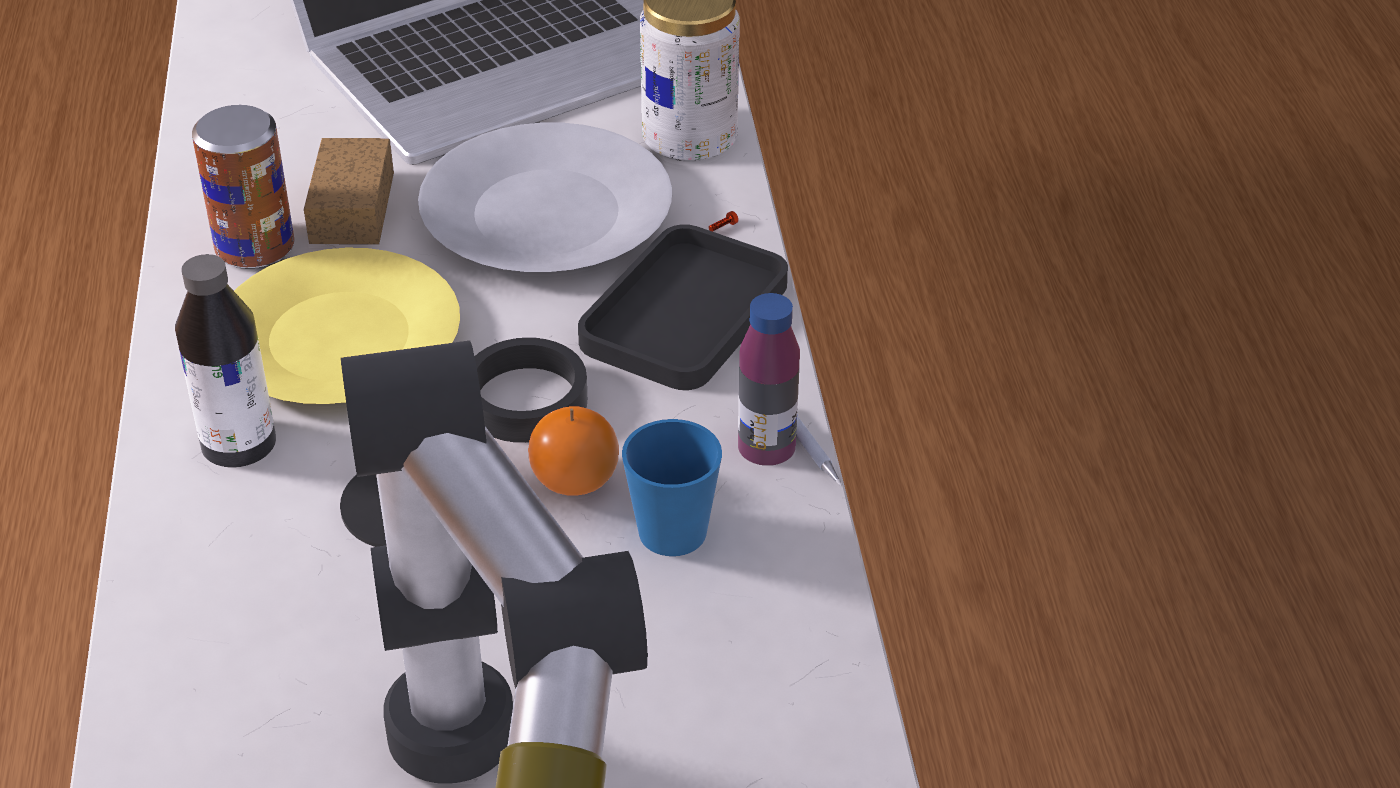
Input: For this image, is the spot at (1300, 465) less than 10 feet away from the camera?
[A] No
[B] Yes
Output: B
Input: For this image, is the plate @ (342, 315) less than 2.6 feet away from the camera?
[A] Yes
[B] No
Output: B
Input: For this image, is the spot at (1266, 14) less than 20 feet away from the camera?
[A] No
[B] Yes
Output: B
